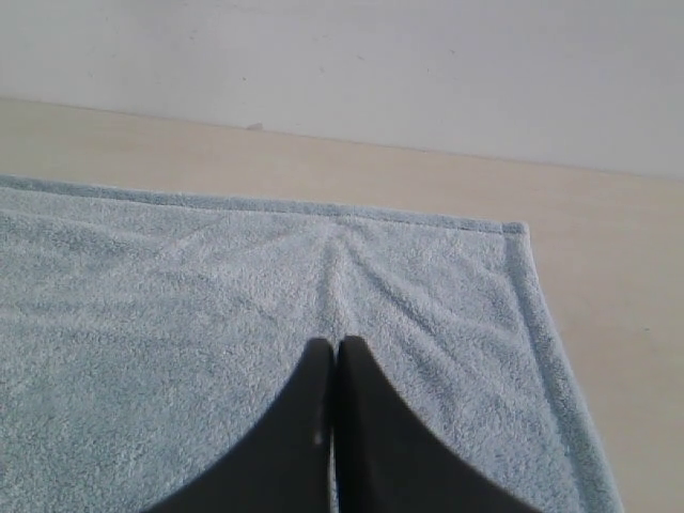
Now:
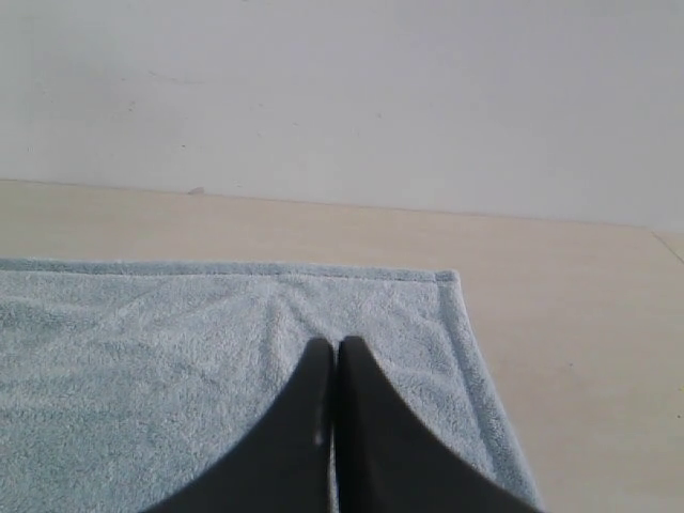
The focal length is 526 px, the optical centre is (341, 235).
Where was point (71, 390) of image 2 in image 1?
[133, 316]
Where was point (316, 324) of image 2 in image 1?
[375, 268]
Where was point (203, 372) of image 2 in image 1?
[261, 308]
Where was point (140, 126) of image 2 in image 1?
[202, 56]
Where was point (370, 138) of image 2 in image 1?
[440, 76]
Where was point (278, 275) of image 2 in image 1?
[337, 216]
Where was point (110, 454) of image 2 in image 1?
[171, 381]
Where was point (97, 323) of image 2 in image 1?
[159, 252]
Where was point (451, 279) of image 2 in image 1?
[519, 231]
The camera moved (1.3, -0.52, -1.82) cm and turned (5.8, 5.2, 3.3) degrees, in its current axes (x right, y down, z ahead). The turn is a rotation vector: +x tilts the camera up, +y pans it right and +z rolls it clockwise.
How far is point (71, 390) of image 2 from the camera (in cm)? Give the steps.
In image 1: (133, 316)
Lens distortion: small
Without the rotation = (133, 316) rotated by (-5.8, -5.2, -3.3) degrees = (77, 390)
Parallax in x = 77 - 71 = 6 px, too small to triangulate
Depth by eye: about 37.3 cm
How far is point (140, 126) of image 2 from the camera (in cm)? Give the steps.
In image 1: (202, 56)
Lens distortion: small
Without the rotation = (202, 56) rotated by (-5.8, -5.2, -3.3) degrees = (146, 119)
Parallax in y = 119 - 126 = -7 px, too small to triangulate
Depth by eye: about 66.1 cm
